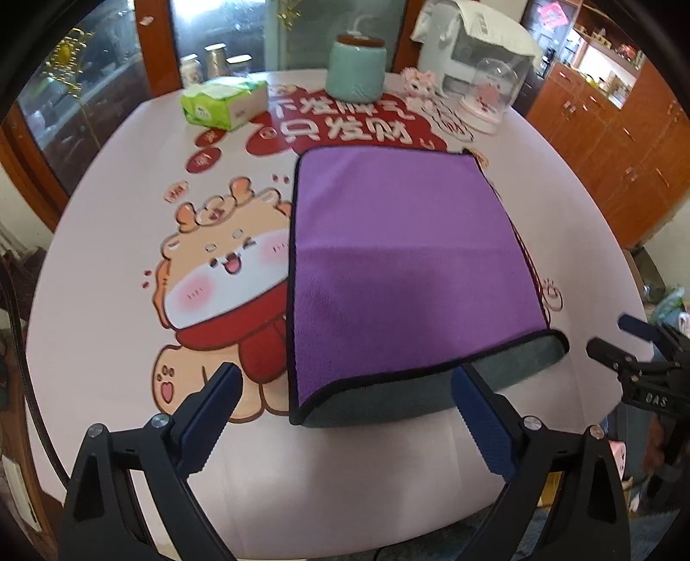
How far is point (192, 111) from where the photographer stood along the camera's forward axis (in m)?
0.327

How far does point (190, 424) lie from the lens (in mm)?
67

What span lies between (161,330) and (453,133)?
549mm

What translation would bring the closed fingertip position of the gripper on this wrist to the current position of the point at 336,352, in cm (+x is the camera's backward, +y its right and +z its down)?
(-8.4, -0.6, 1.5)

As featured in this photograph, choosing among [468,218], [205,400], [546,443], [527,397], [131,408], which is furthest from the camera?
[468,218]

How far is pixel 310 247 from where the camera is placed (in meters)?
0.255

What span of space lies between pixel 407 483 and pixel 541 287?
28.2 centimetres

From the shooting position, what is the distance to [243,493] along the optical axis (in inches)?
6.23

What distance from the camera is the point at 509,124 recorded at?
50.2cm

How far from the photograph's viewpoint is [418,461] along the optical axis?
18.3 centimetres

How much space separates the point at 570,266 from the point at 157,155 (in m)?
0.692

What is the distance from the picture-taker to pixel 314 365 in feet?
0.684

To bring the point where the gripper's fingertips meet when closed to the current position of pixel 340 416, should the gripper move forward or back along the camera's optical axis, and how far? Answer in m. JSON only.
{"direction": "forward", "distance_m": 0.047}

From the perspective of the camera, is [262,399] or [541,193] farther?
[541,193]

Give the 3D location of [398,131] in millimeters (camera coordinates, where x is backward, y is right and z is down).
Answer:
(-381, 93, -271)

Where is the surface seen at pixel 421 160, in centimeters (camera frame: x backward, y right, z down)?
(-33.9, 11.3, -19.2)

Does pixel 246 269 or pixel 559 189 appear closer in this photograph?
pixel 246 269

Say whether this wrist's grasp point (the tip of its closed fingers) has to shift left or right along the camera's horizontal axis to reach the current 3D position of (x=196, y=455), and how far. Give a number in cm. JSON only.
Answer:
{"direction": "left", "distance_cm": 4.7}

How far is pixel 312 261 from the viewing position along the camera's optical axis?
0.815ft

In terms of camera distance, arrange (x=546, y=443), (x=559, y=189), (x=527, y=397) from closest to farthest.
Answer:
(x=546, y=443) → (x=527, y=397) → (x=559, y=189)

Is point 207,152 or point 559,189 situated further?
point 559,189

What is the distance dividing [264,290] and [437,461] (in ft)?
0.720

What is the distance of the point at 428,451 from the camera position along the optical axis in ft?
0.616

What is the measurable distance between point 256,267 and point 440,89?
60.7 centimetres

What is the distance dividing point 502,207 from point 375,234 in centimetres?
21.6

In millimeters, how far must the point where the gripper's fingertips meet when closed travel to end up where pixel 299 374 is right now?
87

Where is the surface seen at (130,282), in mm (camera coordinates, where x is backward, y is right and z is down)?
(-223, -235, -11)
